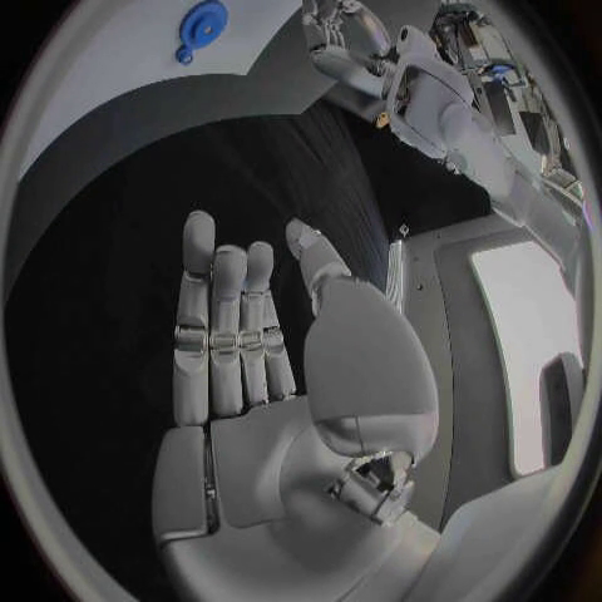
Camera distance of the spot at pixel [349, 252]? -> Somewhere near 141.1 cm.
From where this photo was taken, how far away is the spot at pixel [311, 217]? -> Roughly 105.2 cm.
Looking at this photo, what's the depth of the spot at pixel [314, 174]? -> 113.1 cm.
Estimate the camera's range to the spot at pixel [289, 193]. -> Around 91.1 cm.
Estimate the true distance between the spot at pixel [280, 197] and the spot at pixel [314, 174]. -> About 46.2 cm.
The spot at pixel [307, 157]: less than 59 cm from camera? -> no
How far into the scene is the spot at pixel [280, 197], counting from the camera? -> Roughly 85.6 cm from the viewpoint.
How far is the spot at pixel [289, 193] from the spot at pixel [307, 157]? -> Approximately 42.7 cm.
